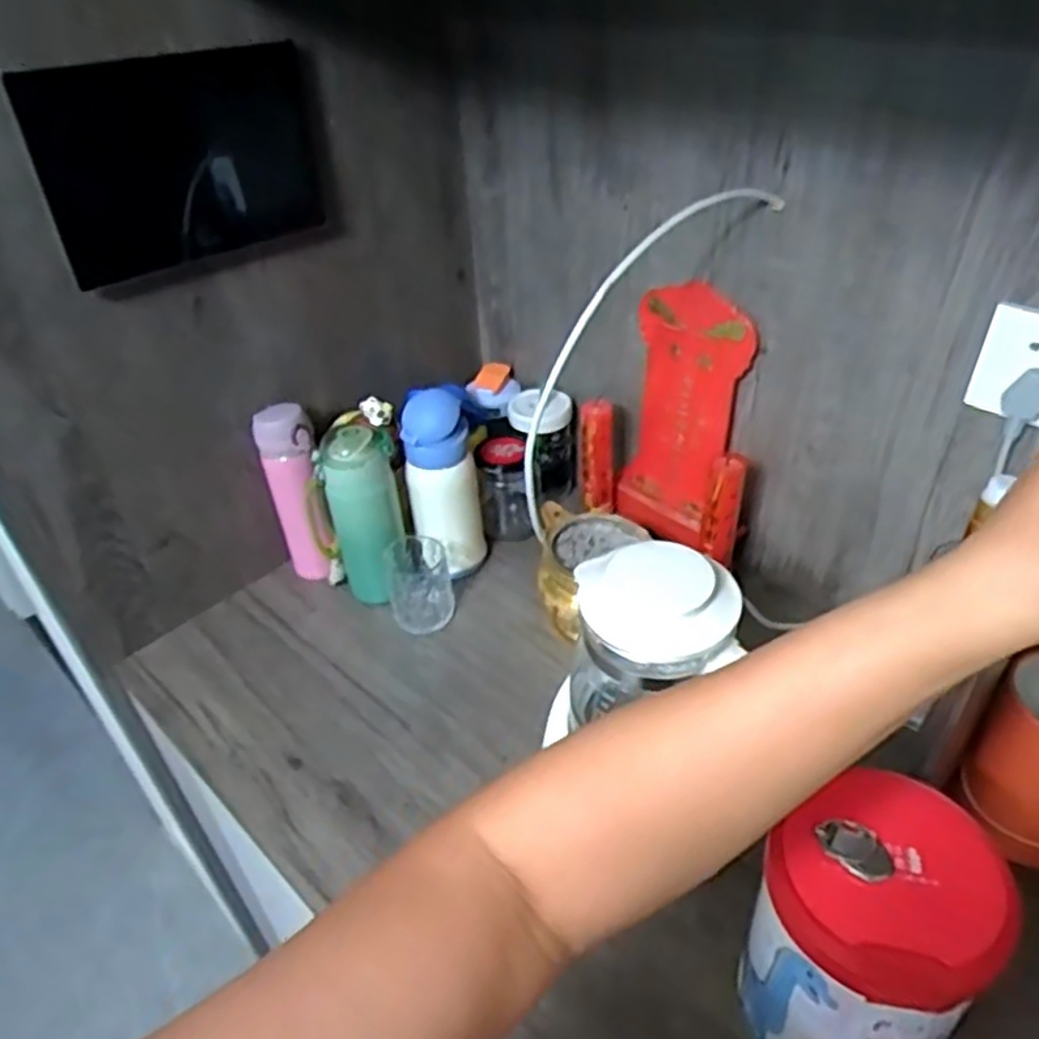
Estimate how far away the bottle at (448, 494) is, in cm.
87.9
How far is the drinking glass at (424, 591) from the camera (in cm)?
88.2
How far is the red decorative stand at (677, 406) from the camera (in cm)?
85.5
